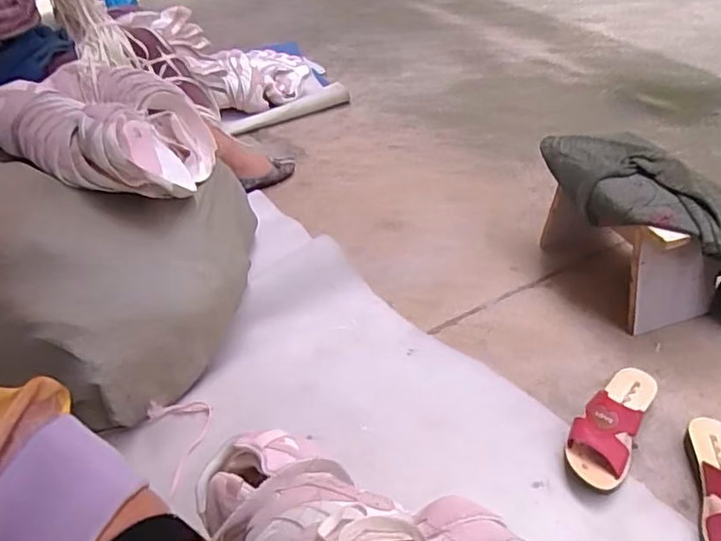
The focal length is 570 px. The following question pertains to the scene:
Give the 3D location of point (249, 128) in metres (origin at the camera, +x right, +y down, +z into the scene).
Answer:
(-0.349, -0.449, 1.796)

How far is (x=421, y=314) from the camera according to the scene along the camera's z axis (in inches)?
44.40

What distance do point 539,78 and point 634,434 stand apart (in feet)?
4.717

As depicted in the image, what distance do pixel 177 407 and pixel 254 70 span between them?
1196 millimetres

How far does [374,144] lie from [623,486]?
114.0cm

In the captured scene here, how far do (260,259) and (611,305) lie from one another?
28.34 inches

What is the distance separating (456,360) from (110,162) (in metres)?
0.692

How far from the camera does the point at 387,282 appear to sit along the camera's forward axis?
46.77 inches

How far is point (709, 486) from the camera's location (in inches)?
30.33

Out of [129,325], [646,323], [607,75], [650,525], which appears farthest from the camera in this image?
[607,75]

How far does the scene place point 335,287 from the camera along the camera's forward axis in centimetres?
117.0

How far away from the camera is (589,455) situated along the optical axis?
2.737ft

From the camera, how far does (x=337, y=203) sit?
57.69 inches

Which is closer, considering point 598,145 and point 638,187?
point 638,187

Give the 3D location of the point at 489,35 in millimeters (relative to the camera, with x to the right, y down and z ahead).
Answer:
(528, -962, 2286)

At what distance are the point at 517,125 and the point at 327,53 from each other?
93.0 centimetres

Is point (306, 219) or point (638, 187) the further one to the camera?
point (306, 219)

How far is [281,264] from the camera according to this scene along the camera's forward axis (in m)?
1.198

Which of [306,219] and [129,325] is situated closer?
[129,325]

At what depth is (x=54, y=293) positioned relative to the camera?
0.877 m

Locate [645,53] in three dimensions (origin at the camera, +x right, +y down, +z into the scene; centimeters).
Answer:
(102.4, -78.2, 199.5)

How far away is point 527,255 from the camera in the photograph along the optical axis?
1206mm

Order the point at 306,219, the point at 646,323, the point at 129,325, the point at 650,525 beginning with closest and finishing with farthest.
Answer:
the point at 650,525 → the point at 129,325 → the point at 646,323 → the point at 306,219
